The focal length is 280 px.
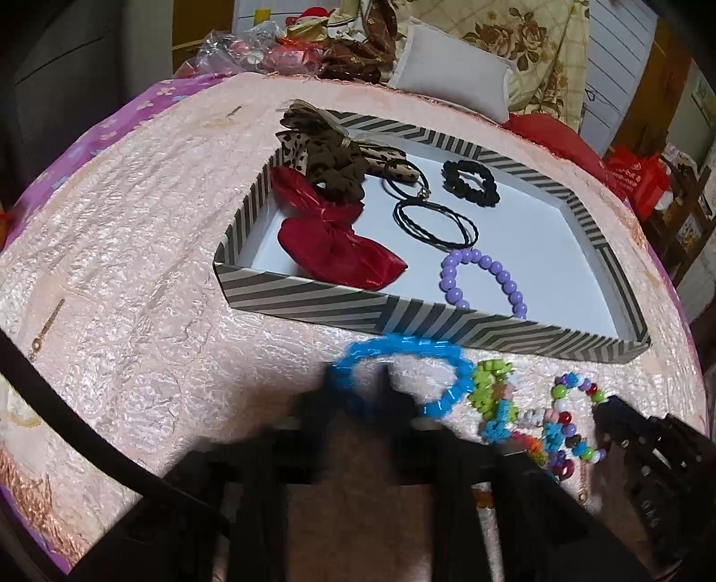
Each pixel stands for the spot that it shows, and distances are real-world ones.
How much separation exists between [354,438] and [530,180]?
33.2cm

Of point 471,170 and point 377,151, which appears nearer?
point 377,151

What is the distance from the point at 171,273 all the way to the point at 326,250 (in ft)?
0.340

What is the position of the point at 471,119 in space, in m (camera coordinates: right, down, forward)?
(0.247, -0.393, 0.466)

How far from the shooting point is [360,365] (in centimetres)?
13.2

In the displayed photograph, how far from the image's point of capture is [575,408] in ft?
0.437

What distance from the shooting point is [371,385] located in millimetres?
128

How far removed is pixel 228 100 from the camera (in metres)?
0.338

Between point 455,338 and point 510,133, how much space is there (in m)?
0.608

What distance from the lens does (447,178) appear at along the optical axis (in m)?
0.231

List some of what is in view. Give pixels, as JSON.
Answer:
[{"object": "blue bracelet", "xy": [441, 381]}]

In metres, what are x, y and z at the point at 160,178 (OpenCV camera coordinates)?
(-0.193, -0.118, 0.198)

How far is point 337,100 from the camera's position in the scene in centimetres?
37.7

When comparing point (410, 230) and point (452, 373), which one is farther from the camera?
point (410, 230)

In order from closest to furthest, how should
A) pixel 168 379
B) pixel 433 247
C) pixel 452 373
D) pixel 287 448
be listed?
pixel 287 448 < pixel 168 379 < pixel 452 373 < pixel 433 247

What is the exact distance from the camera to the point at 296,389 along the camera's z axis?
0.395 feet

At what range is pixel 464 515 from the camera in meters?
0.042

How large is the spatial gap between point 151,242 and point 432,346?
19.8 cm
